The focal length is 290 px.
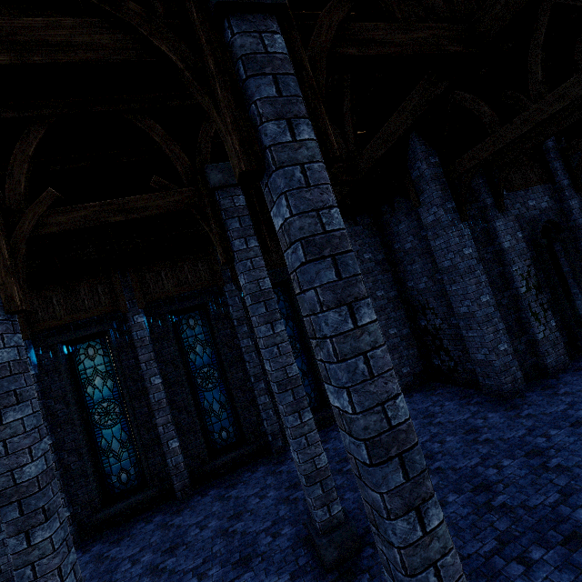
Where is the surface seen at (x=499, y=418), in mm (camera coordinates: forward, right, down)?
(7555, 5418, 3317)

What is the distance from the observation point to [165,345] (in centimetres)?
927

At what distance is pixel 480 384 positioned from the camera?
9062 millimetres

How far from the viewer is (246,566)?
5434mm

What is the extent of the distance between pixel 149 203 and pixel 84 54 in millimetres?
2985

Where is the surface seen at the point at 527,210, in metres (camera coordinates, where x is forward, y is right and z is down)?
(10.10, 8.22, -2.79)

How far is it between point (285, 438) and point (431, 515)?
8.35 meters

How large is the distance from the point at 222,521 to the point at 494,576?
556 cm

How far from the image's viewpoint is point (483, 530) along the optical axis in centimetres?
467

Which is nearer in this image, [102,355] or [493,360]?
[493,360]

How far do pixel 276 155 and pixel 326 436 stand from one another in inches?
373

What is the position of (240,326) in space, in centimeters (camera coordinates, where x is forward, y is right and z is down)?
(973, -169, 120)

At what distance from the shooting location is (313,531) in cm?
507

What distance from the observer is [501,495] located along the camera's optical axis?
5.23m

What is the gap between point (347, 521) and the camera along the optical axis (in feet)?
16.5

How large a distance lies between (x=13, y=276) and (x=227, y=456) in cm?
752

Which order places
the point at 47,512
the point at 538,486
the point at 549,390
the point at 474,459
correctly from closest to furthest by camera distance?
the point at 47,512, the point at 538,486, the point at 474,459, the point at 549,390

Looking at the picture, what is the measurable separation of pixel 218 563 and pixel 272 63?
807cm

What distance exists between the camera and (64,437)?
820cm

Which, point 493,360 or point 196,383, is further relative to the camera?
point 196,383

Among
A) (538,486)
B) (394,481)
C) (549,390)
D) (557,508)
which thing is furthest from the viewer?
(549,390)

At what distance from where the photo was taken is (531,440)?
6379 millimetres

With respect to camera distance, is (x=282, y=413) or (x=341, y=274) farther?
(x=282, y=413)
